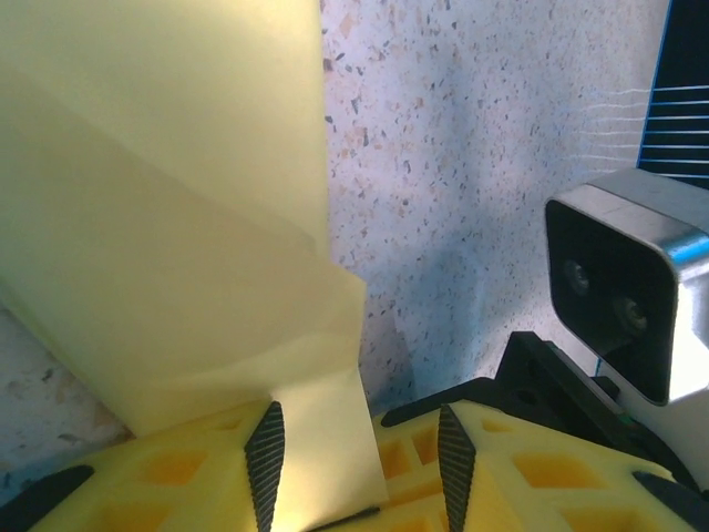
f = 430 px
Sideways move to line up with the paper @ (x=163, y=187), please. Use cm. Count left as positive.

+3

